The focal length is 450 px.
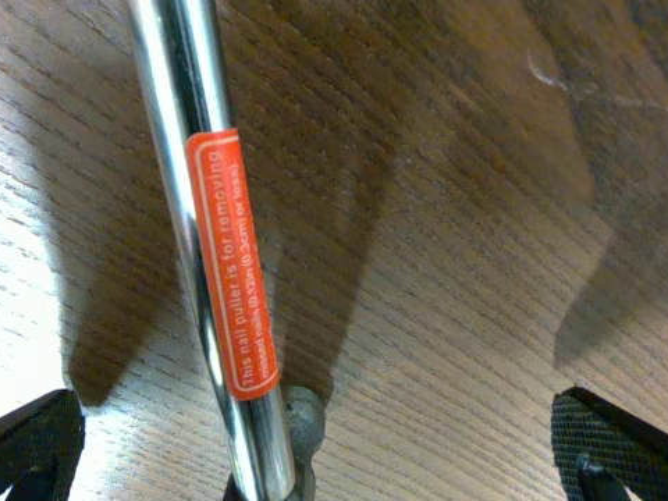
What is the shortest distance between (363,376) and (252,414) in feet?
0.154

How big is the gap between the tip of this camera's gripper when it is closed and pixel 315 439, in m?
0.007

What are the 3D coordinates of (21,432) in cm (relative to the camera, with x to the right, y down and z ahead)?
(-5.0, 2.9, 7.2)

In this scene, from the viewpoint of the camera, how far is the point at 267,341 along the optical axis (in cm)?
5.9

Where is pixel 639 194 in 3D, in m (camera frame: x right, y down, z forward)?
(0.058, -0.011, 0.085)

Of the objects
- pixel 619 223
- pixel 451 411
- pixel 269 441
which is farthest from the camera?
pixel 451 411

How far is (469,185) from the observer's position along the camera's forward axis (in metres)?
0.082

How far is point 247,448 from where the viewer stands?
0.205 feet

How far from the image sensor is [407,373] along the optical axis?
0.341 ft

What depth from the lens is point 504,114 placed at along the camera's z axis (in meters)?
0.076

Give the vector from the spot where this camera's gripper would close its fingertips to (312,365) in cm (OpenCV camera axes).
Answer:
(-0.3, -0.8, 0.5)

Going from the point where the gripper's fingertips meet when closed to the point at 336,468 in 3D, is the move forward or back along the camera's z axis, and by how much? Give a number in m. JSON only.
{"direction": "forward", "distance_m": 0.024}

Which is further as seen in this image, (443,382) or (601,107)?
(443,382)

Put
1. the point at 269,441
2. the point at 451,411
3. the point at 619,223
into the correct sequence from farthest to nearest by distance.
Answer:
the point at 451,411 → the point at 619,223 → the point at 269,441

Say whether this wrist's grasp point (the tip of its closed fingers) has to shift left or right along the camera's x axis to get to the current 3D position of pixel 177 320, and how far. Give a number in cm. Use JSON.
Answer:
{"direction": "left", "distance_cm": 3.0}

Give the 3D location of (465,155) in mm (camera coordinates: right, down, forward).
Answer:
(23, -17, 79)

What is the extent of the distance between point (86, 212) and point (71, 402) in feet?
0.120

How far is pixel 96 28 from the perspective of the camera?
0.066 metres

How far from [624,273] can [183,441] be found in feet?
0.353

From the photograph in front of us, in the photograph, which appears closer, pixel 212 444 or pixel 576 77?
pixel 576 77

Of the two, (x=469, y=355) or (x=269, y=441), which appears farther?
(x=469, y=355)

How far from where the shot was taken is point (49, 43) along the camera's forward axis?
0.219 ft

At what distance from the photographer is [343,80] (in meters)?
0.072

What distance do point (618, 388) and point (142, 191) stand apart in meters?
0.117

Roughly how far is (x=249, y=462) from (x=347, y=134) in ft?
0.174

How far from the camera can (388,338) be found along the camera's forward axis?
0.098 m

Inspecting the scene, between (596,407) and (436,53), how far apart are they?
0.066 meters
